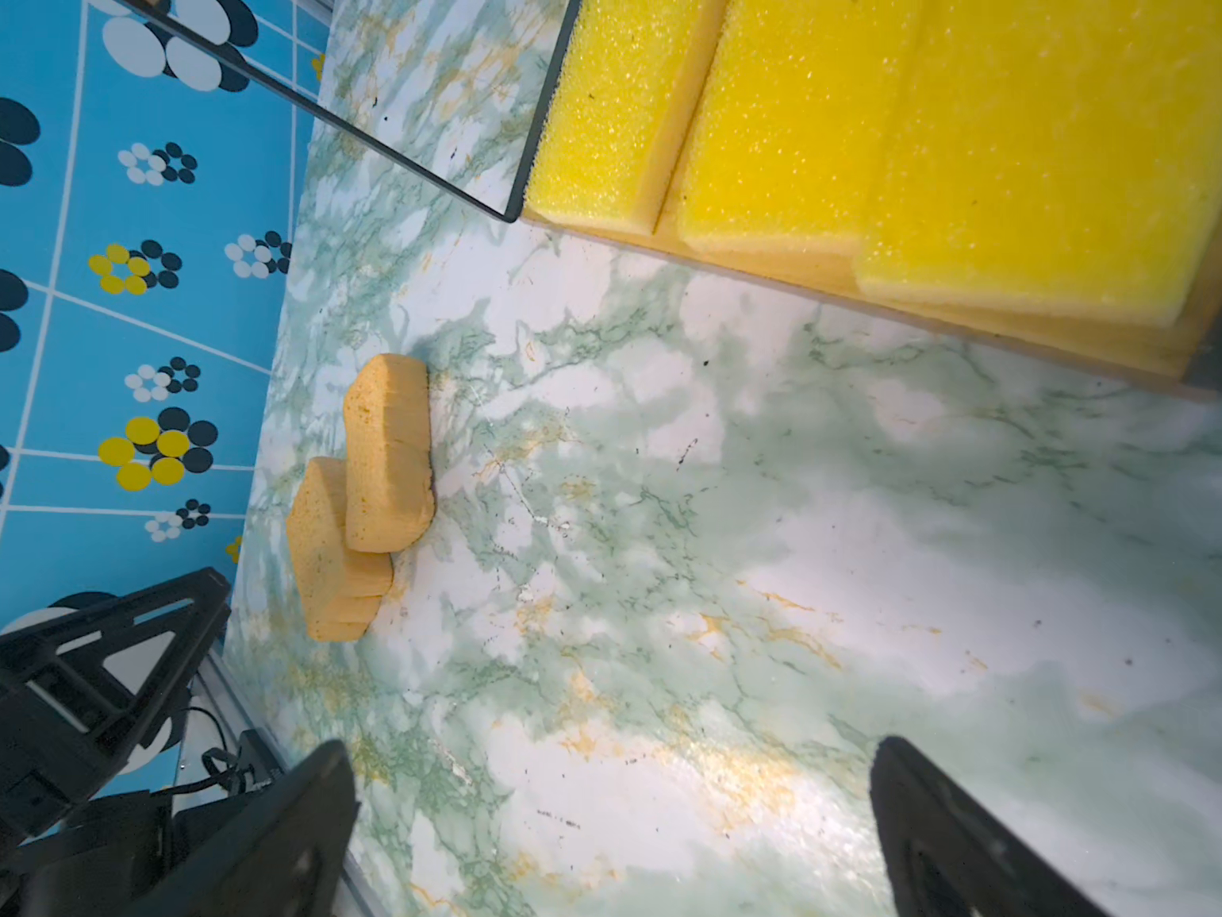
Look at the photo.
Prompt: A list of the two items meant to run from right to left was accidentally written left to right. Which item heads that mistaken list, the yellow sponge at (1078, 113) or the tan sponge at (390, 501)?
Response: the tan sponge

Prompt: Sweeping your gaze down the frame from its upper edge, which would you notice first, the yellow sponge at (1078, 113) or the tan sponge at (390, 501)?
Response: the yellow sponge

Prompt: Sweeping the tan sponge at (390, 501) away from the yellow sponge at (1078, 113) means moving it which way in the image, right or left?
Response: left

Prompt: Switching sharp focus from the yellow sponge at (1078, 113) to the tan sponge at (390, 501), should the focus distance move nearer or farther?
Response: farther

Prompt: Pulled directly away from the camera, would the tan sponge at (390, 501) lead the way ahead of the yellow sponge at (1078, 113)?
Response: yes

